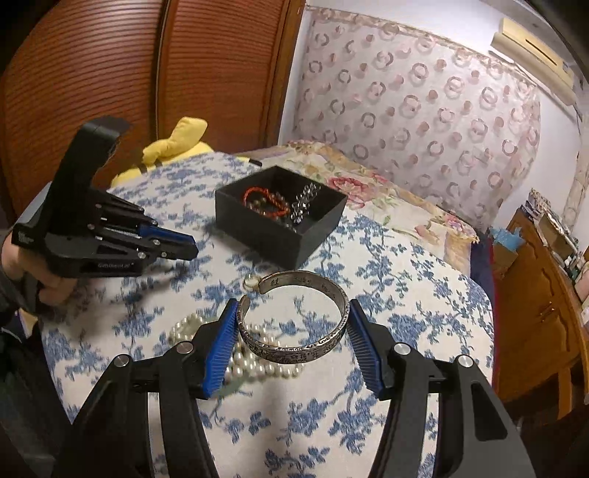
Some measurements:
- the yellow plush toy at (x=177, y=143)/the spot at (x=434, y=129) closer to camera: the yellow plush toy at (x=177, y=143)
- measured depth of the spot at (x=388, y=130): 1678 millimetres
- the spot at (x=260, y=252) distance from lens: 271 millimetres
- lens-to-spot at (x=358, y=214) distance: 384 millimetres
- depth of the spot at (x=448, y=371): 61 millimetres
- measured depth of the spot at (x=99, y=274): 113 millimetres
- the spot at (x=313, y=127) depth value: 2057 millimetres
